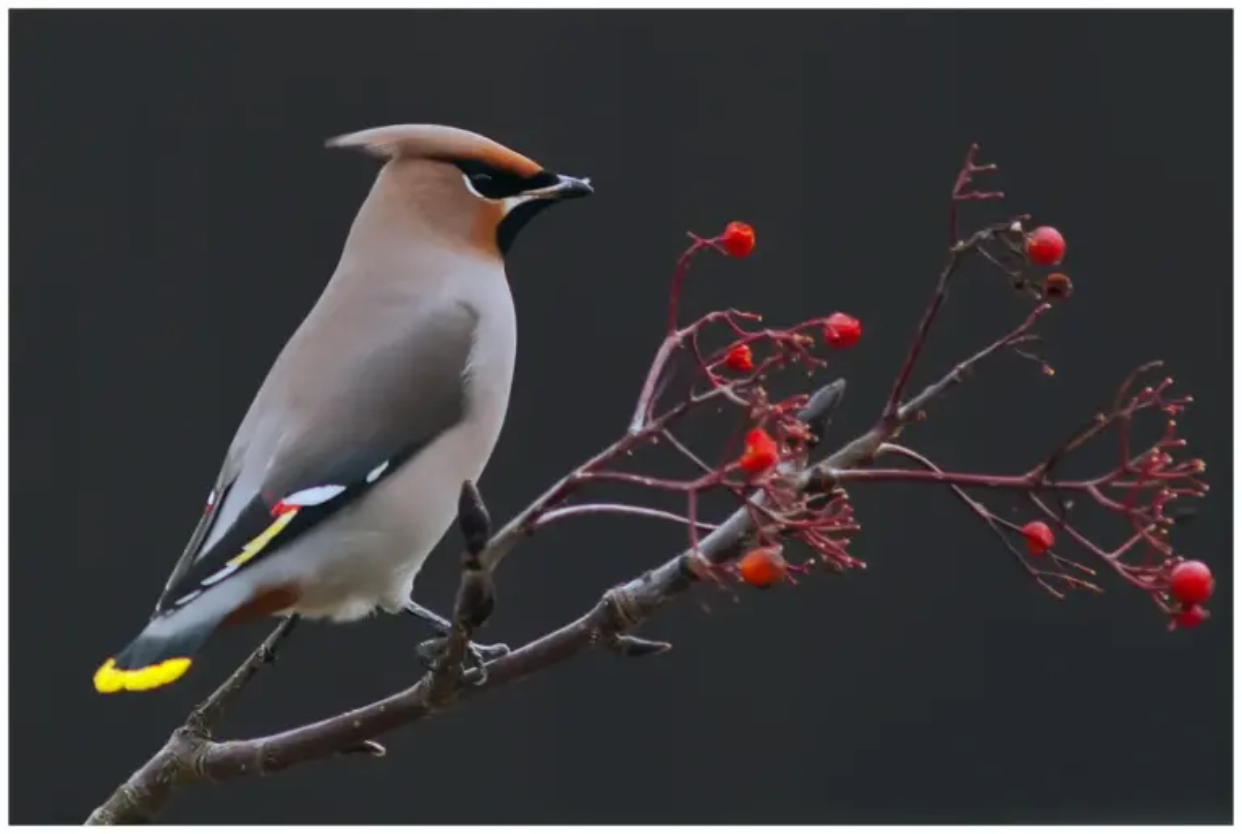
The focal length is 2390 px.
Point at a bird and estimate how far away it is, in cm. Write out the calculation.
Location: (366, 406)
Endpoints: (152, 687), (506, 149)
Span in pixels = √((506 - 152)² + (687 - 149)²) = 644 px
True span ≈ 18.9 cm
Depth = focal length × true span / span in pixels = 2390 × 18.9 / 644 = 70.1 cm
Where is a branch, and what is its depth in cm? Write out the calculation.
Location: (760, 509)
Endpoints: (97, 808), (1165, 380)
Span in pixels = √((1165 - 97)² + (808 - 380)²) = 1151 px
True span ≈ 28.9 cm
Depth = focal length × true span / span in pixels = 2390 × 28.9 / 1151 = 60.0 cm
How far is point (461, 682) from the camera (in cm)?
59.9
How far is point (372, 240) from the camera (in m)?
0.744
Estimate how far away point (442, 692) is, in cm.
60.0
